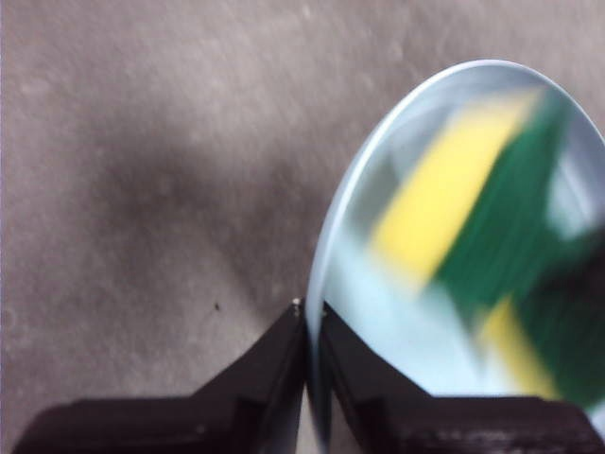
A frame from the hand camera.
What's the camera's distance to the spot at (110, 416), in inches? 2.2 inches
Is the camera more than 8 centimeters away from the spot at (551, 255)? yes
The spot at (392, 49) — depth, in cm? 33.2 centimeters
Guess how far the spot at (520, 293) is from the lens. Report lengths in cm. 18.5 centimeters
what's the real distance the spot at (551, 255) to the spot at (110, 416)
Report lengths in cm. 19.2 centimeters
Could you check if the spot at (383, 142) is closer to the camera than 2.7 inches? no
